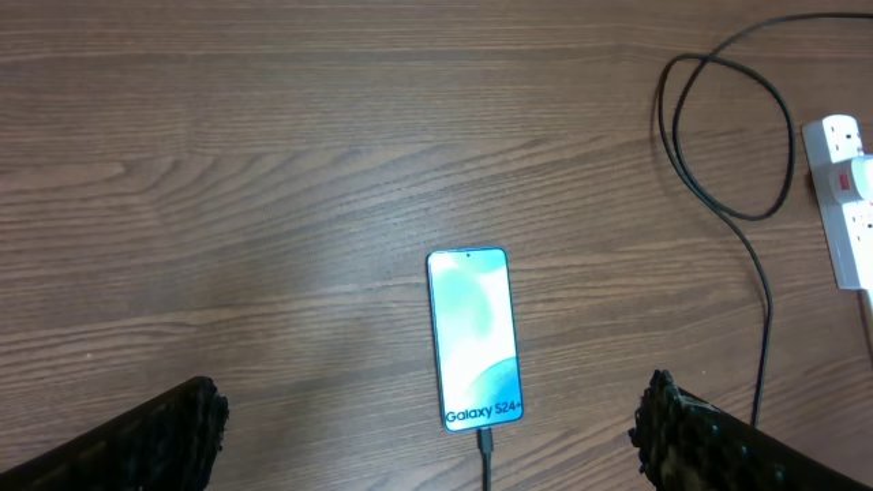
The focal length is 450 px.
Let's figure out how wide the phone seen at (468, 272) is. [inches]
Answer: 2.9 inches, roughly.
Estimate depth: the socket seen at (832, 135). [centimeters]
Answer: 51.5 centimeters from the camera.
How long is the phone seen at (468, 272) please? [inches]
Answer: I make the phone seen at (468, 272) about 6.2 inches.
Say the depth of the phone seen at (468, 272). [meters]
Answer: Estimated at 0.400 meters.
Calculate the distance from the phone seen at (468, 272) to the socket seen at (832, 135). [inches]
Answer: Just about 18.7 inches.
